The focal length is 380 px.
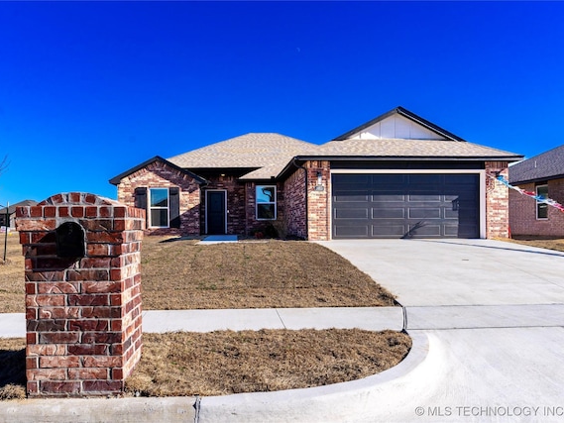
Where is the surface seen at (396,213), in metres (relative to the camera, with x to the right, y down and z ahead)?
(4.13, 0.07, 13.66)

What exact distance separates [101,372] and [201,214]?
15922mm

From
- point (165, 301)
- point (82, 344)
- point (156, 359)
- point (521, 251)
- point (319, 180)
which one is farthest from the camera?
point (319, 180)

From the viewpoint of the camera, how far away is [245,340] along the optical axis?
4.22 m

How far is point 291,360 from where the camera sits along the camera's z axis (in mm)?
3585

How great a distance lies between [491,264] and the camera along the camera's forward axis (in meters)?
8.90

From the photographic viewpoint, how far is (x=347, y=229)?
535 inches

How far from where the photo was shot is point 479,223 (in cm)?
1393

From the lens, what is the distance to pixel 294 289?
678 cm

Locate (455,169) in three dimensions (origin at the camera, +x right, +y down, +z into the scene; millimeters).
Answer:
(6292, -1512, 13816)

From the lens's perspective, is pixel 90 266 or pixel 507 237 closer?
pixel 90 266

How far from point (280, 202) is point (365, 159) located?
19.7ft

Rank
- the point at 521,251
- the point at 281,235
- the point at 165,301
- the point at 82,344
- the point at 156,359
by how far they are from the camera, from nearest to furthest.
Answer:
the point at 82,344, the point at 156,359, the point at 165,301, the point at 521,251, the point at 281,235

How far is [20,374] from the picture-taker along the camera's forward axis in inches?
124

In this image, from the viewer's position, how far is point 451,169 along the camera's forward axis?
13807 millimetres

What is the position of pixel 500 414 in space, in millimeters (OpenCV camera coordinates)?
(1724, 1606, 3014)

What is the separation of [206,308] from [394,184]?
978cm

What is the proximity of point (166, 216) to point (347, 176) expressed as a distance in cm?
881

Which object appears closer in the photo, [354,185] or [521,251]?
[521,251]

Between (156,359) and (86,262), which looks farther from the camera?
(156,359)

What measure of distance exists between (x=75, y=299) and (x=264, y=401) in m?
1.61

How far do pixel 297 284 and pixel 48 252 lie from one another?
189 inches

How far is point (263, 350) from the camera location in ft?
12.7
